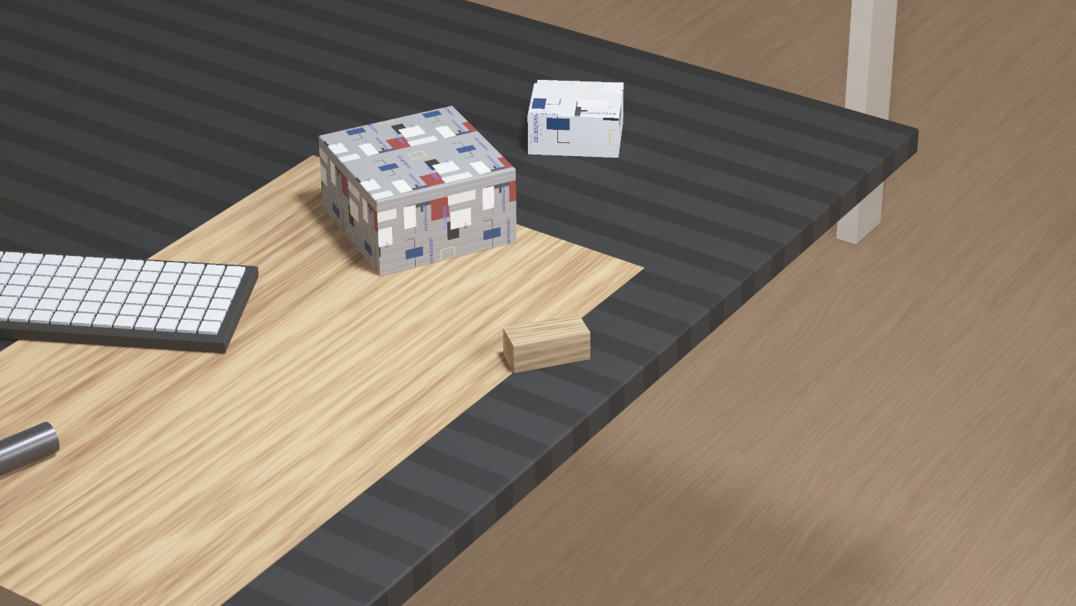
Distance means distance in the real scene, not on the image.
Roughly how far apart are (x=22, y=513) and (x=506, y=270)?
531 millimetres

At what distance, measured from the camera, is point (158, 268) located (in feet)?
7.45

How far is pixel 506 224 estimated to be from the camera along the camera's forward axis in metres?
2.33

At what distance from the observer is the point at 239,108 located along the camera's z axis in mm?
2578

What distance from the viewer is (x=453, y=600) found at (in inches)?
128.79

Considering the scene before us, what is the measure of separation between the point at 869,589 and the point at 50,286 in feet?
4.64

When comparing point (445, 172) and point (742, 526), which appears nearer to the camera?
point (445, 172)

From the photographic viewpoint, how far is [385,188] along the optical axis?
7.444 feet

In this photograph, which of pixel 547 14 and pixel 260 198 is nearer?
pixel 260 198

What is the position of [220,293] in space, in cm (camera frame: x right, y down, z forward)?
(-28.4, -0.9, 223.5)

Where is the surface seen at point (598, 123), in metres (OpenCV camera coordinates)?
(0.060, -0.177, 2.463)

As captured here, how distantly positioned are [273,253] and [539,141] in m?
0.31

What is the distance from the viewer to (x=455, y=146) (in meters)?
2.34

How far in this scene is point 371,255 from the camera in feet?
7.54

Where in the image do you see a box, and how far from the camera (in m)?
(417, 190), 2.266 m

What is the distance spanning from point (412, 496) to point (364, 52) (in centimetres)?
81.2

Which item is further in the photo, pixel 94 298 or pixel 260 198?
pixel 260 198

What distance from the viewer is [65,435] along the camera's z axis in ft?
6.81
